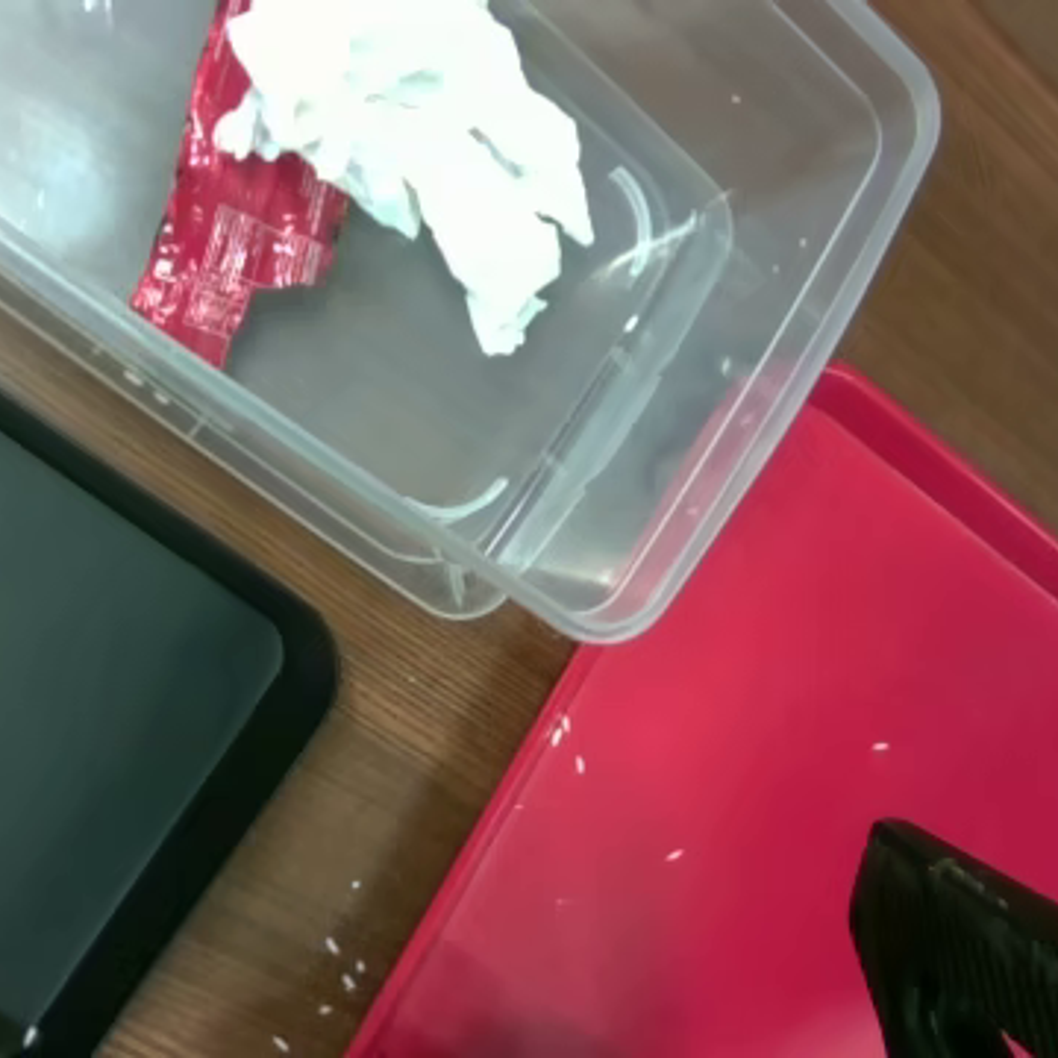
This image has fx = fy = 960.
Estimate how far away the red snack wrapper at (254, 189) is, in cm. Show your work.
Physical span ≈ 5.1 cm
Edges: (178, 168), (342, 214)
Span in pixels = √((342 - 178)² + (214 - 168)²) = 170 px
Distance from the camera = focal length × physical span / span in pixels = 960 × 5.1 / 170 = 28.8 cm
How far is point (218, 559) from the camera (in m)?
0.305
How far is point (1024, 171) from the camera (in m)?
0.401
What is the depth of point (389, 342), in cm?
32.0
